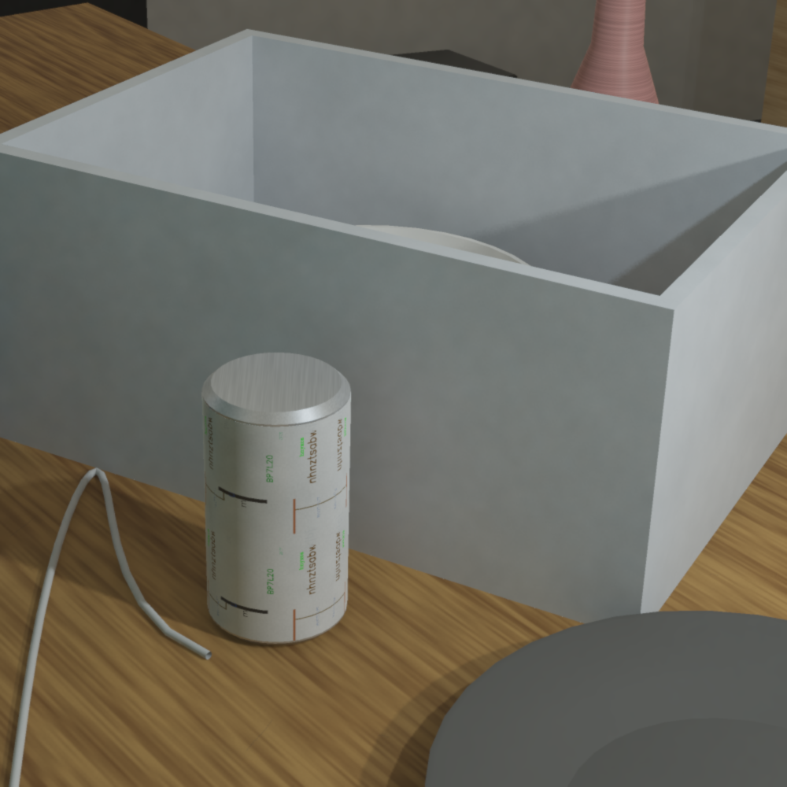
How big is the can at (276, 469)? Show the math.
Real span ≈ 13.3 cm
Endpoints: (276, 352), (276, 644)
Span in the image = 644 - 352 = 292 px
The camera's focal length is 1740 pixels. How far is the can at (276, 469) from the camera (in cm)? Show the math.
Distance from the camera = focal length × real span / span in the image = 1740 × 13.3 / 292 = 79.3 cm
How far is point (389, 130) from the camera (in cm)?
106.2
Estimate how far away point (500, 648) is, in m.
0.804
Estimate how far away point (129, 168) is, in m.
1.000
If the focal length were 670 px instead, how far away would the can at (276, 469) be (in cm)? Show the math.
Distance from the camera = focal length × real span / span in the image = 670 × 13.3 / 292 = 30.5 cm
